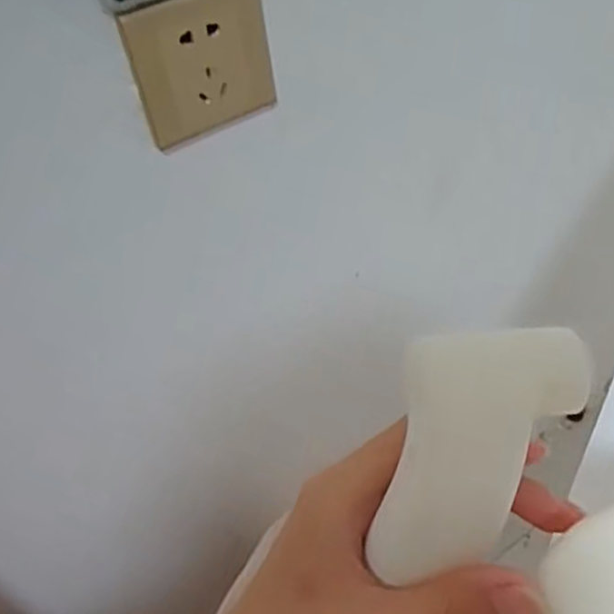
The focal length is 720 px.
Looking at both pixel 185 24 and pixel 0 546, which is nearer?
pixel 185 24

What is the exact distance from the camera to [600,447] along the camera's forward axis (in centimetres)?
31.2

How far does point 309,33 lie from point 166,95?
6.94 inches

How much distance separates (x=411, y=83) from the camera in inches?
24.58

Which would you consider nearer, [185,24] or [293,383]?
[185,24]

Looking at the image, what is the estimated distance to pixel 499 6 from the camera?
2.050 ft

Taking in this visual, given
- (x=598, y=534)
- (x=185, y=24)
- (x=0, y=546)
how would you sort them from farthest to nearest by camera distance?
(x=0, y=546), (x=185, y=24), (x=598, y=534)

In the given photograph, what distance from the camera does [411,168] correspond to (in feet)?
2.122

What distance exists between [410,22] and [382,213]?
167 mm

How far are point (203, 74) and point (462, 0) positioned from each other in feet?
0.958

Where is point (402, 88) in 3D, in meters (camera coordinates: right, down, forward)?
(0.086, -0.196, 0.625)

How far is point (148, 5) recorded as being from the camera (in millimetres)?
388

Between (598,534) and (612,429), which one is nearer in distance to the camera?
(598,534)

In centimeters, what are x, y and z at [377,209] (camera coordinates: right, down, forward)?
(6.2, -8.7, 62.7)

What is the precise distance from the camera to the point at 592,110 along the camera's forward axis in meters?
0.713

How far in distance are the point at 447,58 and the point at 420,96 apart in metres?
0.042

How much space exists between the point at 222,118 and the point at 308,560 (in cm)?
30.5

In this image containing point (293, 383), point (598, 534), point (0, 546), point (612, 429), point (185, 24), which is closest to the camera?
point (598, 534)

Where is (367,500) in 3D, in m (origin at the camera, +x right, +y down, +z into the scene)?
(0.019, 0.059, 0.229)

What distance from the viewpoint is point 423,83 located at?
2.064 feet

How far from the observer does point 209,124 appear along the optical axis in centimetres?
45.1

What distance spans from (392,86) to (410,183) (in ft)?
0.289

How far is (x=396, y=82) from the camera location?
2.037 feet
